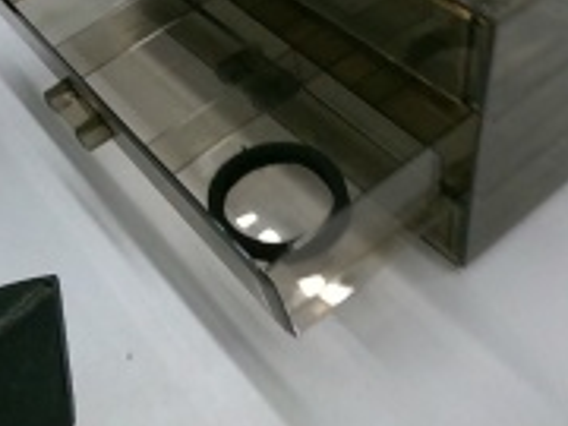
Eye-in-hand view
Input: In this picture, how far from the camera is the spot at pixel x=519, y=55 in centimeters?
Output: 17.3
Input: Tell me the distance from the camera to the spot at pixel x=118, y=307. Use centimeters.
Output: 25.3
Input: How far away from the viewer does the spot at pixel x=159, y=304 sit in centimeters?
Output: 25.2
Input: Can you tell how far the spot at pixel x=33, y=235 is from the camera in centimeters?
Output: 28.2
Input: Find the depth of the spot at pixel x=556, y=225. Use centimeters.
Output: 24.6
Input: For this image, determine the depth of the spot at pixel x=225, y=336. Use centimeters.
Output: 23.8
